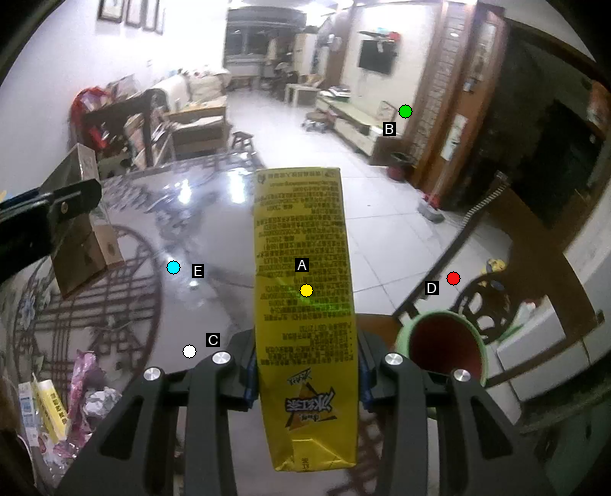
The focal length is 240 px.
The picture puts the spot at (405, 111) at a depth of 218.3 centimetres.
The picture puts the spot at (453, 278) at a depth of 146.7 centimetres.
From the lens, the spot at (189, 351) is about 24.9 centimetres away.
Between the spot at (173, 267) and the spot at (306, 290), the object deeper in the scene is the spot at (173, 267).
